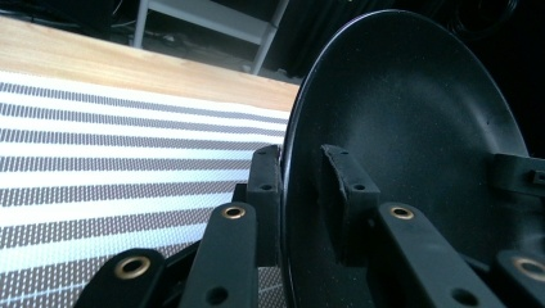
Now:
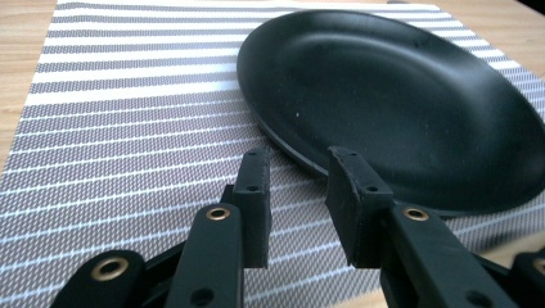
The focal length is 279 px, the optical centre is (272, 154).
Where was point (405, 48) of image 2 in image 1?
hidden
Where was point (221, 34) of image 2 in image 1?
[175, 146]
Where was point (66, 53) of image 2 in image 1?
out of view
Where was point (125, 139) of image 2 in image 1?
out of view
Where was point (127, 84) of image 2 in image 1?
[32, 236]
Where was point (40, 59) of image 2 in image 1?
out of view
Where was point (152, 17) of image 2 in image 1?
[84, 111]
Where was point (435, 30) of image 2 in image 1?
hidden
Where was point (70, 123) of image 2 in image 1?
out of view
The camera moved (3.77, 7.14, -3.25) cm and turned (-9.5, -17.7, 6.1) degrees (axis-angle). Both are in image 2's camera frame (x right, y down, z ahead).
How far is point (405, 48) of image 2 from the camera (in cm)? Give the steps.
Same point in image 1: hidden, so can't triangulate
Estimated depth: about 25.2 cm
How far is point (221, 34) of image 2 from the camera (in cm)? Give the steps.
Same point in image 1: (175, 146)
Lens distortion: small
With the camera's turn undone = (175, 146) rotated by (9.5, 17.7, -6.1) degrees = (261, 106)
Shift in y = 106 - 34 = 72 px
Pixels from centre = 106 - 154 = -48 px
Depth = (focal length * move down - pixels from centre * move ahead) / shift = (279 * 7.14 - (-48) * (-3.25)) / 72 = (1992.06 - 156) / 72 = 1836.06 / 72 = 25.5 cm
